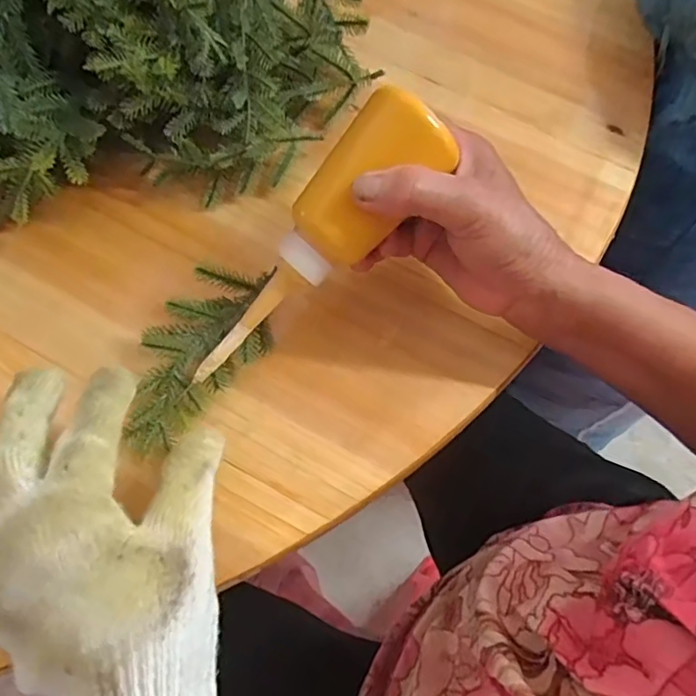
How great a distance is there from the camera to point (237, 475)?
0.309 m

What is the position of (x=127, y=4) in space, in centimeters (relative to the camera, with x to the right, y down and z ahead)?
(-13.0, -20.2, 34.4)

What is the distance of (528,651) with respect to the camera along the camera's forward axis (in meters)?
0.282

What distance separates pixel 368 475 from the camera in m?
0.316

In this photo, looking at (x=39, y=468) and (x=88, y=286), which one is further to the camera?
(x=88, y=286)

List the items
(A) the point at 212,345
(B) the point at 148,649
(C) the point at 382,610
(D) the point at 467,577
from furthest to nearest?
(C) the point at 382,610 → (D) the point at 467,577 → (A) the point at 212,345 → (B) the point at 148,649

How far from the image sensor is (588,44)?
48.9 centimetres

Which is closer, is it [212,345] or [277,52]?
[212,345]

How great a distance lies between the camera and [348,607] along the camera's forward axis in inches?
37.92

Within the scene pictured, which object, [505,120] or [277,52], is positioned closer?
[277,52]

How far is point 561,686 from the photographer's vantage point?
0.248m

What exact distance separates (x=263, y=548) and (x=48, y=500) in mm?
109

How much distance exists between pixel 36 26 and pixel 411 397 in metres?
0.321

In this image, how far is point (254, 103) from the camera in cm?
37.0

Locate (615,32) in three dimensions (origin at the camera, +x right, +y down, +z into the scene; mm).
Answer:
(229, -269, 500)

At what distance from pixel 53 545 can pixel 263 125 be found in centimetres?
27.1

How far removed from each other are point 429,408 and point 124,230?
0.219m

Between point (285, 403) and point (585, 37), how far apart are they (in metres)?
0.407

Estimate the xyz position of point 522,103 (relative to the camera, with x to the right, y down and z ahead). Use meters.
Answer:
(0.133, -0.187, 0.446)

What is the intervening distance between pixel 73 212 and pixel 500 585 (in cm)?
34.0

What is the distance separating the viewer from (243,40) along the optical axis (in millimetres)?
364

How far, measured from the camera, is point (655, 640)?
0.220 m

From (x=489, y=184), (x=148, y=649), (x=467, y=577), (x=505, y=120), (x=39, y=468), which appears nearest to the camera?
(x=148, y=649)
